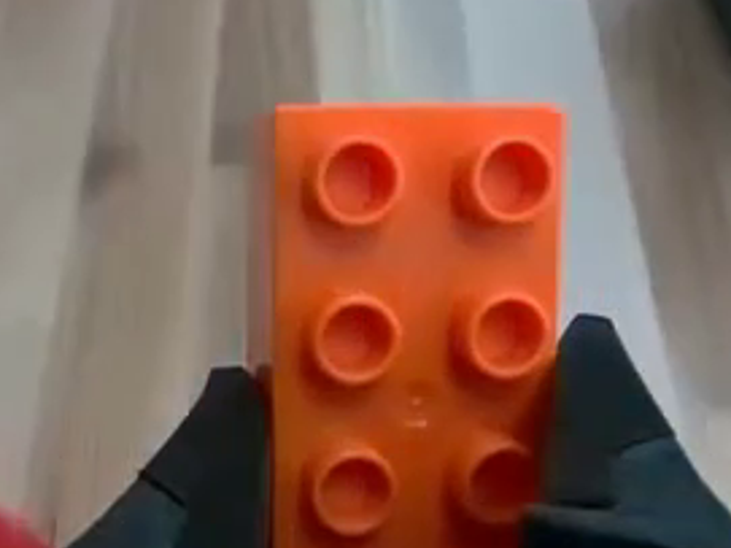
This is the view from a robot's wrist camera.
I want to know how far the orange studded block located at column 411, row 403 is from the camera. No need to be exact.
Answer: 9 cm
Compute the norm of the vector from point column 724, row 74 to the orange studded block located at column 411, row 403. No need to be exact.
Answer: 26 cm
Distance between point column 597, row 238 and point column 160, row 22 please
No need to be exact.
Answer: 17 cm
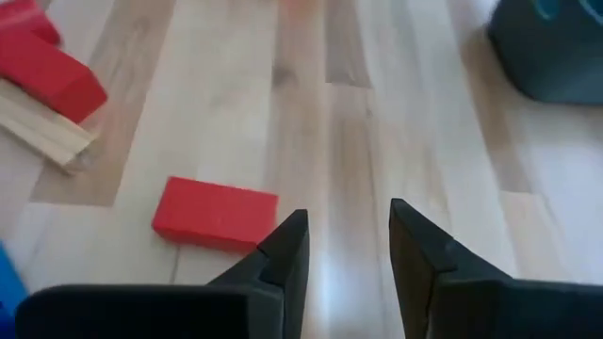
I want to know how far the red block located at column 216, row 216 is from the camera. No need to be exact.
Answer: 16 cm
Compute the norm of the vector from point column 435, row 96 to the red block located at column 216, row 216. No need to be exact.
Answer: 21 cm
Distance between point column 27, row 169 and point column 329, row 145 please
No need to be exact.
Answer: 19 cm
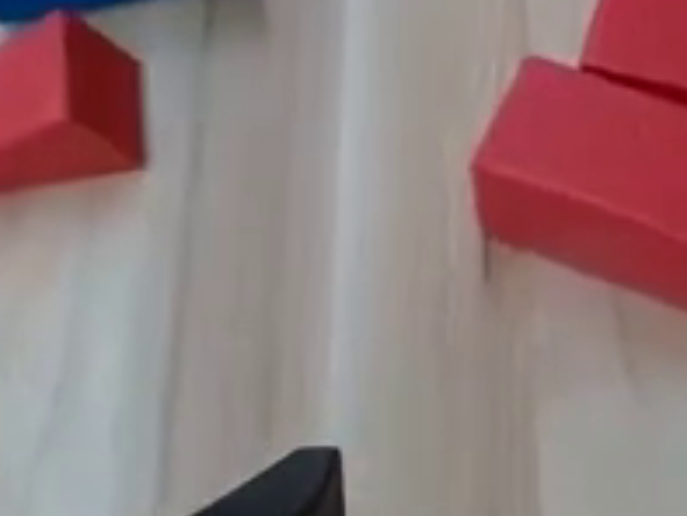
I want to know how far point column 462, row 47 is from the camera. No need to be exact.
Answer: 27 cm
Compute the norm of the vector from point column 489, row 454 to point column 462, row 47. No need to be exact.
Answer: 10 cm
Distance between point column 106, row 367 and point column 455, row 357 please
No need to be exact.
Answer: 7 cm
